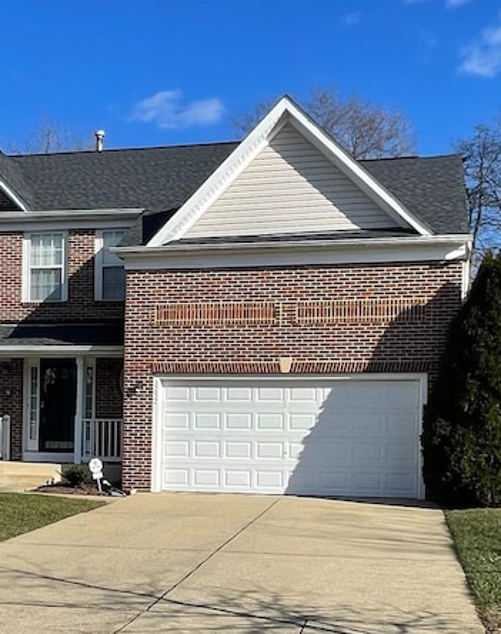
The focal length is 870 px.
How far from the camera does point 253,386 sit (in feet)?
52.8

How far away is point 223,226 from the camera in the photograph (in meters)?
16.9

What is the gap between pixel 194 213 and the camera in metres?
16.9

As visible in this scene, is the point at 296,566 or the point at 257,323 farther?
the point at 257,323

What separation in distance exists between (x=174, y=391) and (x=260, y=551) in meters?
6.83

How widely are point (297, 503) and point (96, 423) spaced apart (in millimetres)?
5678

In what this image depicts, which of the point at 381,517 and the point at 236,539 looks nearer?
the point at 236,539

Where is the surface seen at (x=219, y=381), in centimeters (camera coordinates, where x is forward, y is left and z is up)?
(1620, 59, -122)

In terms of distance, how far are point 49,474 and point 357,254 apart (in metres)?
7.69

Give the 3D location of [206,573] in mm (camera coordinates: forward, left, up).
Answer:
(8586, 445, -2578)

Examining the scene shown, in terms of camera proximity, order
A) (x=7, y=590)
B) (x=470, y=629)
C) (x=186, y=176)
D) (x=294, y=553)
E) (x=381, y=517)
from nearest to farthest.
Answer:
(x=470, y=629) → (x=7, y=590) → (x=294, y=553) → (x=381, y=517) → (x=186, y=176)

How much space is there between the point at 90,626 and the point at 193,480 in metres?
9.59

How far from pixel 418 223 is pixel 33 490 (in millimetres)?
8639

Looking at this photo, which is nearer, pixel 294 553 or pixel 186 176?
pixel 294 553

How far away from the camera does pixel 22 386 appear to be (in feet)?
63.7

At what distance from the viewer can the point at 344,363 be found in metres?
15.7

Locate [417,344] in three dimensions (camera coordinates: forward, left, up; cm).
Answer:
(1550, -295, -50)

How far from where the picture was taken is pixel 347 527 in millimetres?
11910

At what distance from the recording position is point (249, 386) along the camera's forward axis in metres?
16.1

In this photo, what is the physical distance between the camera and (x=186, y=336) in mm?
16390

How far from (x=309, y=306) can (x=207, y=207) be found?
284 cm

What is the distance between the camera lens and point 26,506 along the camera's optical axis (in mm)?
13412

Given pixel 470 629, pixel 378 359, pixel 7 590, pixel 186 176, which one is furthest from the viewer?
pixel 186 176
